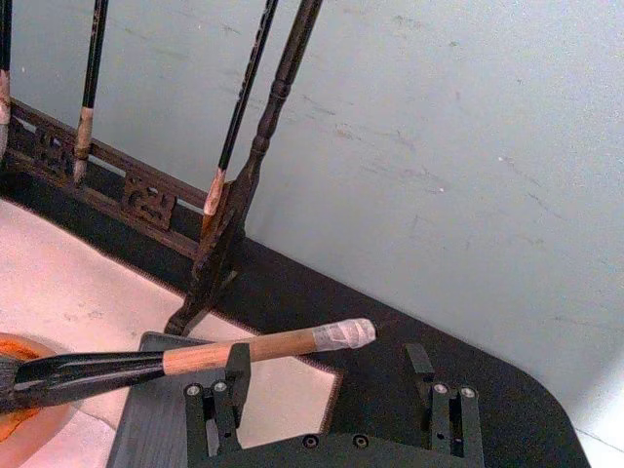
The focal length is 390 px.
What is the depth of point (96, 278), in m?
0.333
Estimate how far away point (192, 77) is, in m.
0.447
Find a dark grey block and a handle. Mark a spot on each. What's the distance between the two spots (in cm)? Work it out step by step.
Dark grey block: pixel (150, 439), depth ≈ 19.1 cm
Handle: pixel (356, 331), depth ≈ 21.2 cm
Difference across the image ≈ 11.6 cm
Depth difference = 21.2 − 19.1 = 2.1 cm
Total distance = √(difference across the image² + depth difference²) = √(11.6² + 2.1²) = 11.8 cm
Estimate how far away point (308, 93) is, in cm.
41.7
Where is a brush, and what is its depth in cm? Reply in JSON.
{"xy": [59, 379], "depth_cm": 18.9}
